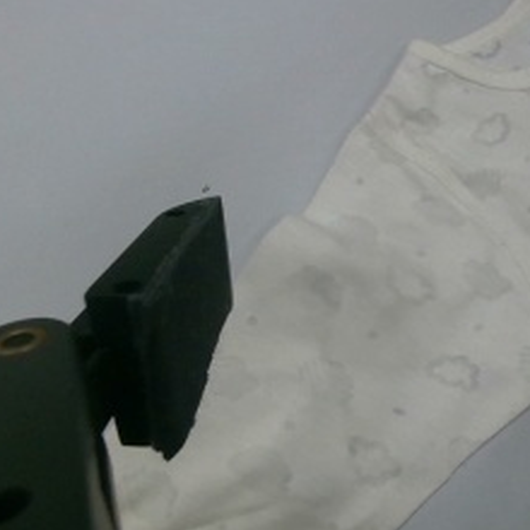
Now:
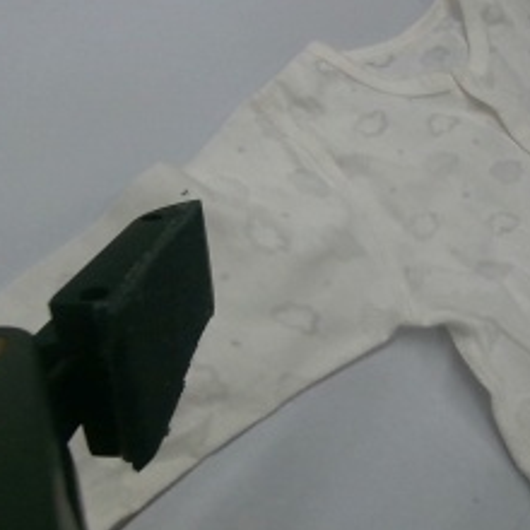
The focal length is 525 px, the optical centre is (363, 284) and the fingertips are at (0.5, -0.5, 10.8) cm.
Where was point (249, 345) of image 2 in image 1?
[413, 412]
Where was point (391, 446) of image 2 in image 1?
out of view
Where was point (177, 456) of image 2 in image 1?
out of view
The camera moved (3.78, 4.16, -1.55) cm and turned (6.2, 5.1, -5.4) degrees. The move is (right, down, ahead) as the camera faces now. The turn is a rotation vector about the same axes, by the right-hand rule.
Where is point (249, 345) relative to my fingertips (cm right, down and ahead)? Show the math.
Match in image 1: (413, 412)
Lens distortion: small
With the camera's turn undone = (413, 412) rotated by (-6.2, -5.1, 5.4) degrees = (352, 476)
Shift in y = 476 - 345 = 131 px
Pixels from centre = 476 - 284 = 192 px
Depth = (focal length · move down - pixels from centre · move ahead) / shift = (525 · 4.16 - 192 · (-1.55)) / 131 = (2184 - (-297.6)) / 131 = 2481.6 / 131 = 18.9 cm
Right of the camera = (x - centre x) · depth / focal length = (249 - 363) · 18.9 / 525 = -4.1 cm
Down from the camera = (y - centre y) · depth / focal length = (345 - 284) · 18.9 / 525 = 2.2 cm
From the fingertips = (right, down, depth) - fingertips = (-4.1, 2.2, 18.9) - (0.5, -0.5, 10.8) = (-4.6, 2.7, 8.1) cm
Would the fingertips close on that exact spot? no
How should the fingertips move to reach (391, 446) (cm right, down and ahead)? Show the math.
Match in image 1: out of view, so can't triangulate
Estimated depth ≈ 18.6 cm
Right of the camera = (x - centre x) · depth / focal length = (391 - 363) · 18.6 / 525 = 1.0 cm
Down from the camera = (y - centre y) · depth / focal length = (446 - 284) · 18.6 / 525 = 5.7 cm
From the fingertips = (right, down, depth) - fingertips = (1.0, 5.7, 18.6) - (0.5, -0.5, 10.8) = (0.5, 6.2, 7.8) cm
Would the fingertips close on that exact spot? no
